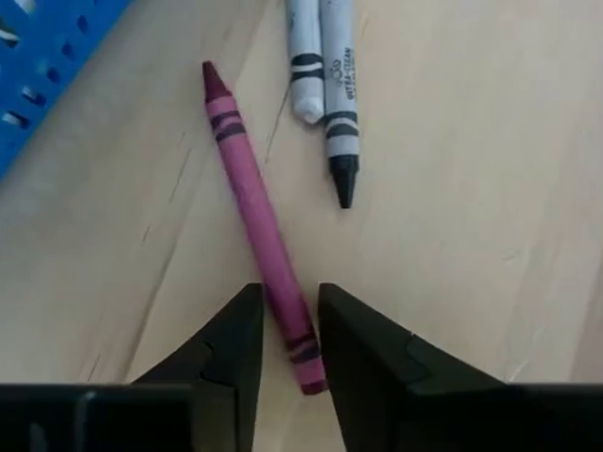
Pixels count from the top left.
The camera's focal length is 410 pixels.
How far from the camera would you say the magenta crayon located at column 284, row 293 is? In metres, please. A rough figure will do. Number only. 0.10
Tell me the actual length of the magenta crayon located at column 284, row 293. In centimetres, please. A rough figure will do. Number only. 9
